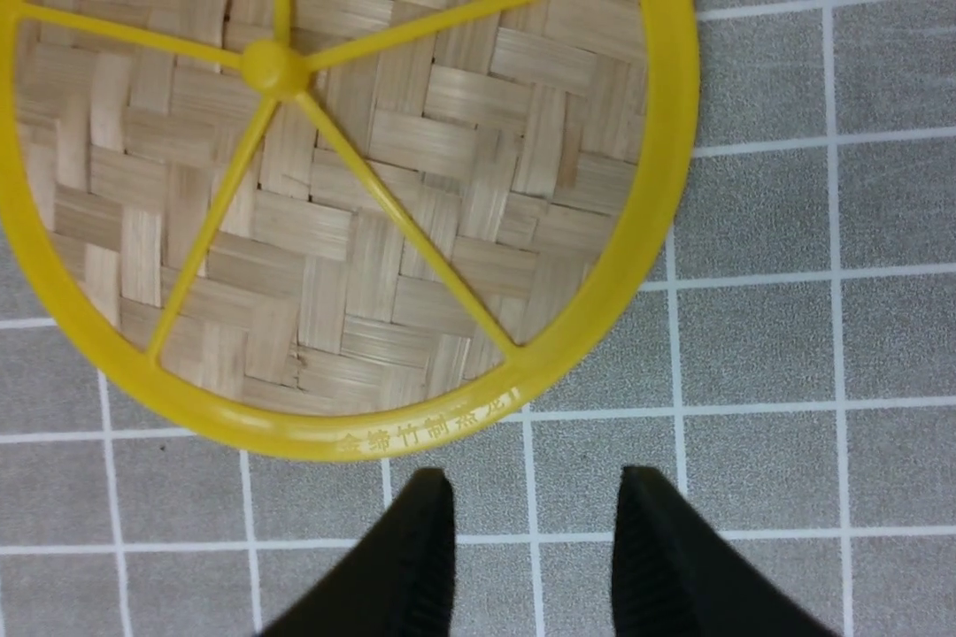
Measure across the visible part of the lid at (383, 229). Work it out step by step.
Physical span ≈ 20.2 cm
Edge pixels: (6, 229), (666, 229)
Span in pixels = 666 − 6 = 660 px
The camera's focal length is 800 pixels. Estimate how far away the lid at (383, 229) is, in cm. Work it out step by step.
Depth = focal length × physical span / span in pixels = 800 × 20.2 / 660 = 24.5 cm
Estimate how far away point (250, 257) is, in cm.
23.0
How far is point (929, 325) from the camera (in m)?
0.23
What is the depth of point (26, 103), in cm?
24.3
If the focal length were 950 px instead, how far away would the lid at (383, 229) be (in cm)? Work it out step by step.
Depth = focal length × physical span / span in pixels = 950 × 20.2 / 660 = 29.1 cm
